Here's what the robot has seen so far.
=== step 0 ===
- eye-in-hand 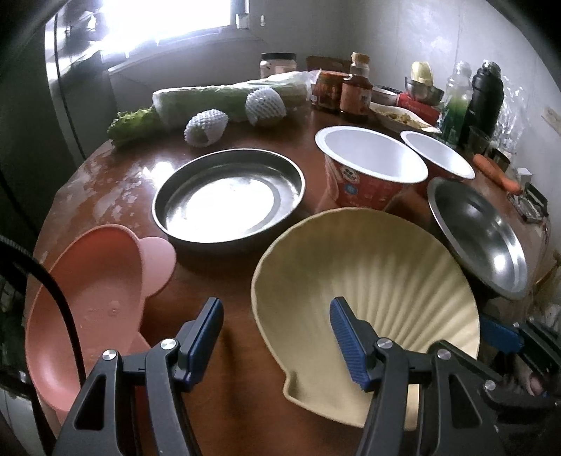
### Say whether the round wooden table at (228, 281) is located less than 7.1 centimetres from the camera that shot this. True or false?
False

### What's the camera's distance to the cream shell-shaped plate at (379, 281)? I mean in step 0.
~13.9 centimetres

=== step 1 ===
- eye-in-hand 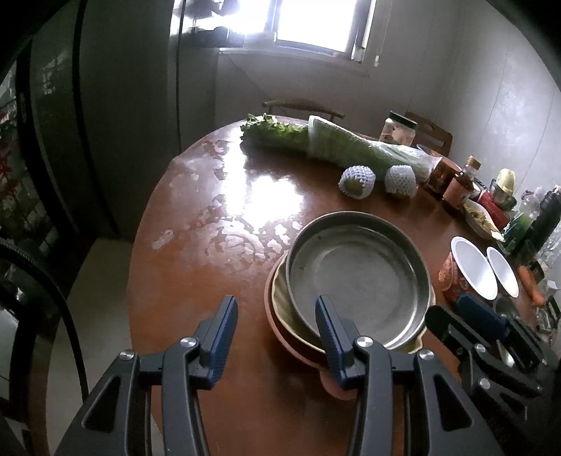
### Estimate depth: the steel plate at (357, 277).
~19.0 centimetres

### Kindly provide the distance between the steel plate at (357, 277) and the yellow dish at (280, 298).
~7.8 centimetres

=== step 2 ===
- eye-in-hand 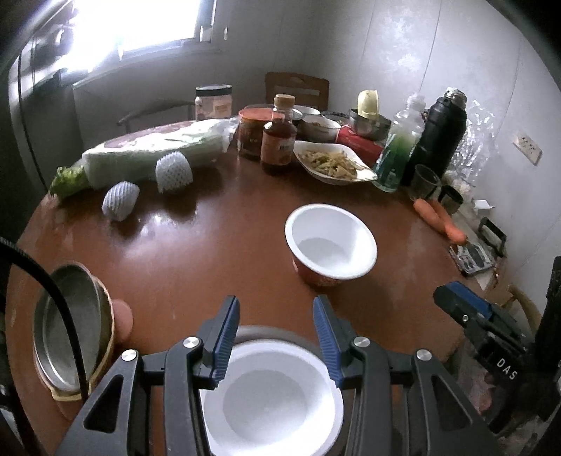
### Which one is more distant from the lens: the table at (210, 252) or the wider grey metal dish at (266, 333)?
The table

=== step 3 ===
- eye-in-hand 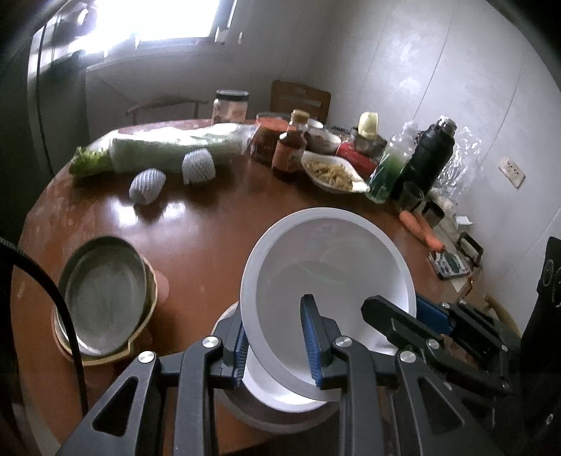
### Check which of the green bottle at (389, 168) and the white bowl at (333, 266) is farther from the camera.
The green bottle

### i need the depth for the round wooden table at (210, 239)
~30.8 centimetres

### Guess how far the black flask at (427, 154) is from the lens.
~42.4 centimetres

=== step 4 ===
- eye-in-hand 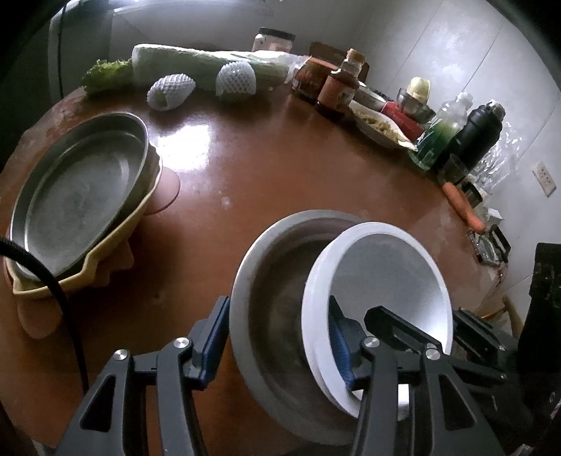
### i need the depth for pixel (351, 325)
~8.8 centimetres

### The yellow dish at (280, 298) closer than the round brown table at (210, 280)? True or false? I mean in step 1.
True

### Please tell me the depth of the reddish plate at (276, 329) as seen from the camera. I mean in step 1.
~14.8 centimetres

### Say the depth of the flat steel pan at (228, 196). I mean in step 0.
~20.2 centimetres

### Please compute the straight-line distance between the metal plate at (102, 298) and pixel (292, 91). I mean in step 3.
~137.7 centimetres

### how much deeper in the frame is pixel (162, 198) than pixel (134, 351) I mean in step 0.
~9.7 centimetres

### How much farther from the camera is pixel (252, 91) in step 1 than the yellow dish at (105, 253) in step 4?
96.4 centimetres

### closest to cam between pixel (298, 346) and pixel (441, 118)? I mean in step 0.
Pixel (298, 346)

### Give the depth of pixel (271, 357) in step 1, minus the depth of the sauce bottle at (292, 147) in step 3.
-25.0 centimetres

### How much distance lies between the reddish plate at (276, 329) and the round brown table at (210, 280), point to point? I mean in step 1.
~8.7 centimetres

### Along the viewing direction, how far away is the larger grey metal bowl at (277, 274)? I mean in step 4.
~11.7 centimetres

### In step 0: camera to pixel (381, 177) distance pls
~13.7 centimetres

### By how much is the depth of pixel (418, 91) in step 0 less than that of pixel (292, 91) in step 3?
72.0 centimetres

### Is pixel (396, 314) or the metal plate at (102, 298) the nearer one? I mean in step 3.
Pixel (396, 314)

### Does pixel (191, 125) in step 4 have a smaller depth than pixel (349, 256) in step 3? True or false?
False

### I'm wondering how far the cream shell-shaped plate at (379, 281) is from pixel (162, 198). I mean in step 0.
~19.9 centimetres

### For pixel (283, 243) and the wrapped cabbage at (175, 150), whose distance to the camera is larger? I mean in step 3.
The wrapped cabbage at (175, 150)

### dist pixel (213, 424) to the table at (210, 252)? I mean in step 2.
~20.1 centimetres

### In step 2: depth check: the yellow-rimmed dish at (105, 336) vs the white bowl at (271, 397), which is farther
The white bowl

